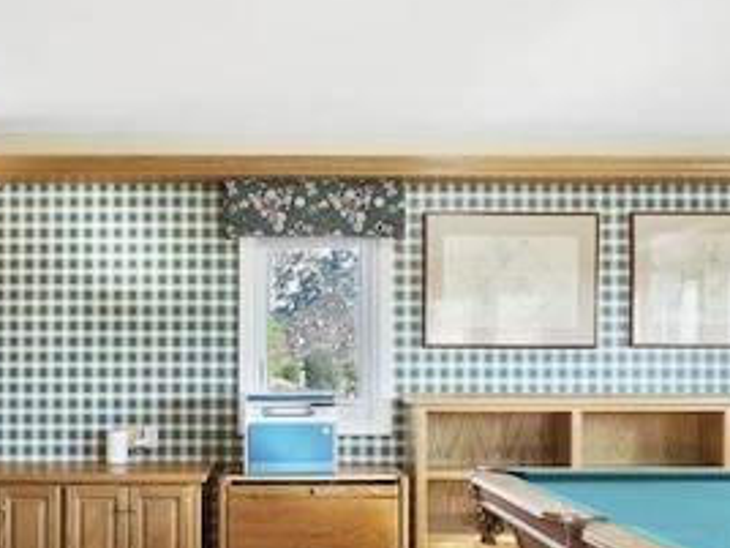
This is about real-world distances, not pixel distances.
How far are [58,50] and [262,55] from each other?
3.34 feet

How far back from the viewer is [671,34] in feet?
13.9

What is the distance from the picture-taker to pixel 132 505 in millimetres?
3696

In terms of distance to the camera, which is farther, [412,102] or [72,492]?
[412,102]

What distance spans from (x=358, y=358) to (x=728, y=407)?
1925 millimetres

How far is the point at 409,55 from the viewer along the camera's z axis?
4.21 meters

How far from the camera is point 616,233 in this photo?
4.80 m

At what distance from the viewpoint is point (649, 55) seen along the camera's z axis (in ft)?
14.2

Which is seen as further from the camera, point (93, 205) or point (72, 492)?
point (93, 205)

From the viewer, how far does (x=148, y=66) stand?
4094 mm

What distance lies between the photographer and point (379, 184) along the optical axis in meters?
4.53

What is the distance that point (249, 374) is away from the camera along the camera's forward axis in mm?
4445

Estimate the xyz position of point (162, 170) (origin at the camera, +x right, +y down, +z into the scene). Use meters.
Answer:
(-1.13, -0.56, 4.34)

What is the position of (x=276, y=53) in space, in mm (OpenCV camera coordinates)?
(-467, -1089, 4114)

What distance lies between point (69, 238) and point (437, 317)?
2.14 meters

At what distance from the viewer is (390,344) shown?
4.54 metres

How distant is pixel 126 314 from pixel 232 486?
4.04 ft

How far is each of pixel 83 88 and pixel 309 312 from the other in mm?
1712

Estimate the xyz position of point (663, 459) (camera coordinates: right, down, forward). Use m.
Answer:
(1.65, 1.06, 4.62)

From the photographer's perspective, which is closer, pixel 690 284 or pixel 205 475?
pixel 205 475

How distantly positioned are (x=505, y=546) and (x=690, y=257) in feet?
6.40
